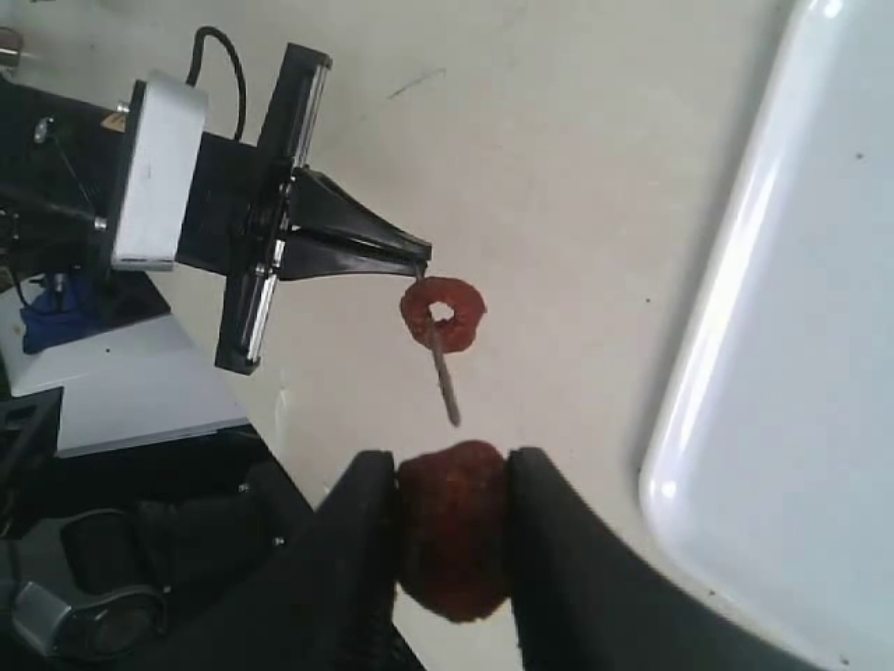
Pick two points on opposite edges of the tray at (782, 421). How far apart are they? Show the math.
Physical span ≈ 22.2 cm
Opposite edges: (766, 88), (766, 629)
Span in the image = 629 − 88 = 541 px
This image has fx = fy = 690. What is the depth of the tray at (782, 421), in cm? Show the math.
Distance from the camera = focal length × physical span ÷ span in the image = 690 × 22.2 ÷ 541 = 28.3 cm
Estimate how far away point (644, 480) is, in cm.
32.4
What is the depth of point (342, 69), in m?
0.53
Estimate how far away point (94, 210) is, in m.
0.31
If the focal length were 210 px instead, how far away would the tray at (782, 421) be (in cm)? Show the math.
Distance from the camera = focal length × physical span ÷ span in the image = 210 × 22.2 ÷ 541 = 8.6 cm
